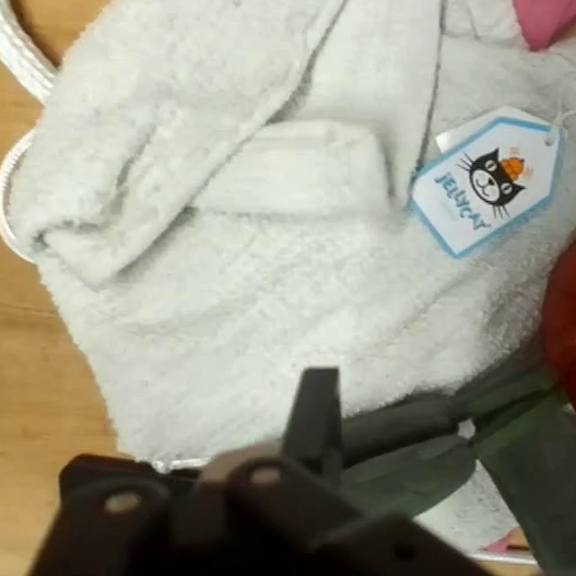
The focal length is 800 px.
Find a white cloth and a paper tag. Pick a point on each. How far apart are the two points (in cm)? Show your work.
White cloth: at (303, 43), depth ≈ 24.8 cm
Paper tag: at (478, 190), depth ≈ 26.2 cm
Difference across the image ≈ 7.1 cm
Depth difference = 26.2 - 24.8 = 1.4 cm
Distance = √(difference across the image² + depth difference²) = √(7.1² + 1.4²) = 7.2 cm
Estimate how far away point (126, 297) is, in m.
0.267
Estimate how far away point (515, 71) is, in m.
0.252
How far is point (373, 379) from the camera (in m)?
0.273
